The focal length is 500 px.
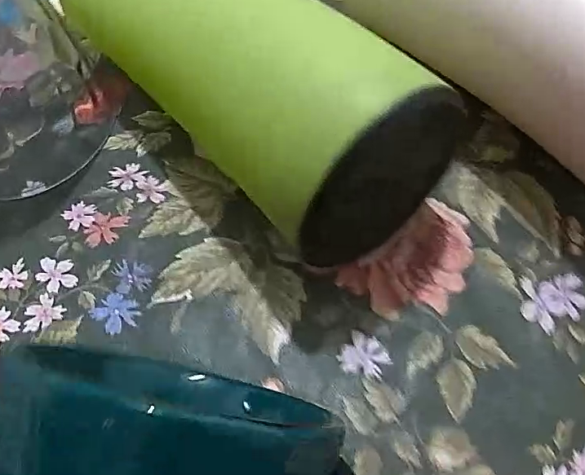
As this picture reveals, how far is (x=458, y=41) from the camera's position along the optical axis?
0.16 meters

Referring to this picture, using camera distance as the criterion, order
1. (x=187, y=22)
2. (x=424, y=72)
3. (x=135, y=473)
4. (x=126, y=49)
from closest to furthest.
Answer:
(x=135, y=473)
(x=424, y=72)
(x=187, y=22)
(x=126, y=49)

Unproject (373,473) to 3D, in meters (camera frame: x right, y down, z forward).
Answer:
(0.026, 0.064, 0.130)

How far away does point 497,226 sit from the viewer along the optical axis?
169mm

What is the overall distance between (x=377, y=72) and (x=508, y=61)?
0.07 metres

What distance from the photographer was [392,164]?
0.13m

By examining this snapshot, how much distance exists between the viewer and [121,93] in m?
0.20

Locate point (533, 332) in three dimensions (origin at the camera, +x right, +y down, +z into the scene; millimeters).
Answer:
(81, 26, 151)

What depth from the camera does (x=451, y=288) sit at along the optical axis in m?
0.16

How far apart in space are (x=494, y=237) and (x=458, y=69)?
0.06 metres

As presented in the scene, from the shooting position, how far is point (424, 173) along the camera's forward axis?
0.15 metres

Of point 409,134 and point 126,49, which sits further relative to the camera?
point 126,49

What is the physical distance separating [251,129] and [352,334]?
0.07m

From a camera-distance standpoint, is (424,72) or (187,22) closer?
(424,72)

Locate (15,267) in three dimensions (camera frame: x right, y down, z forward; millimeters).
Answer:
(-99, 9, 163)

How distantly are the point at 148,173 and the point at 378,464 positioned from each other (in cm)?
12.6

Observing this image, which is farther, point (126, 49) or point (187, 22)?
point (126, 49)

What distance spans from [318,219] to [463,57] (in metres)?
0.09

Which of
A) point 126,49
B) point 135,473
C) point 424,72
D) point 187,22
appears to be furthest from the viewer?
point 126,49

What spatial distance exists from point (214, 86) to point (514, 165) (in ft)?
0.39

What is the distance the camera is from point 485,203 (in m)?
0.17

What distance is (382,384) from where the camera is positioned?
14.3cm

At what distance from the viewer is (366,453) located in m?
0.13
